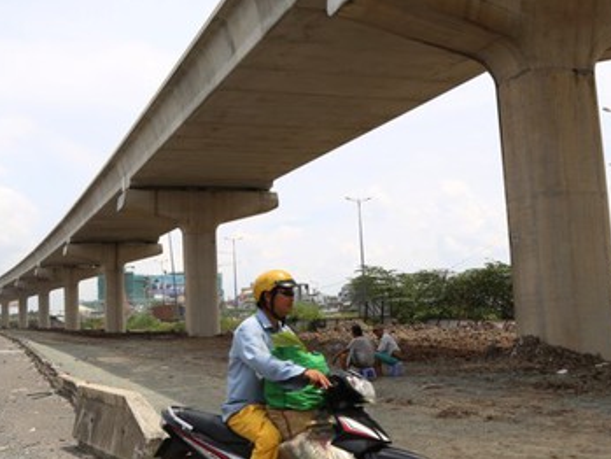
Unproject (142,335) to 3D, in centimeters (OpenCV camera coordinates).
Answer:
(-900, 584, 4471)

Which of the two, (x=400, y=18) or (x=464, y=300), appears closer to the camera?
(x=400, y=18)

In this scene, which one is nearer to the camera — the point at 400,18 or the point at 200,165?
the point at 400,18

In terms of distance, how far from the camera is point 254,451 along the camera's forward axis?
435cm

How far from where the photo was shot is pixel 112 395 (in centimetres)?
808

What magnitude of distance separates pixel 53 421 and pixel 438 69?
12.2 m

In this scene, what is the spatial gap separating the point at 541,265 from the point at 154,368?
31.1 ft

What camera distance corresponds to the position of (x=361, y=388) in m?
4.26

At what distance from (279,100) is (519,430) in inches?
531

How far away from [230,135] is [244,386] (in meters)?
20.1

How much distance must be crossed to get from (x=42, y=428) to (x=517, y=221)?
26.4ft

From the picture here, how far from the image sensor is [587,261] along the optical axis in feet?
43.6

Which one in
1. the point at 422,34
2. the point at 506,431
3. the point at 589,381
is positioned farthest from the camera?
the point at 422,34

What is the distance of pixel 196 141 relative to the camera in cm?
2470

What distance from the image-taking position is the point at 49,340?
141ft

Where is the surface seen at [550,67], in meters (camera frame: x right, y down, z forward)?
(3.97, -2.64, 13.45)

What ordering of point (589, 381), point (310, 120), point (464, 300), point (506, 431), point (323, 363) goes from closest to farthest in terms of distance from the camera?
point (323, 363) < point (506, 431) < point (589, 381) < point (310, 120) < point (464, 300)

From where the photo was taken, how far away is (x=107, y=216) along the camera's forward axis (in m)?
40.6

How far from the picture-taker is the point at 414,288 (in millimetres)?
43199

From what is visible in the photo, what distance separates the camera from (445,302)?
1593 inches

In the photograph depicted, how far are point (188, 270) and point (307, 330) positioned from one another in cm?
563

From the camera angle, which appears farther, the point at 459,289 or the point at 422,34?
the point at 459,289

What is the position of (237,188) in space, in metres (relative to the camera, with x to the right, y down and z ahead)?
(-2.83, -1.70, 33.52)
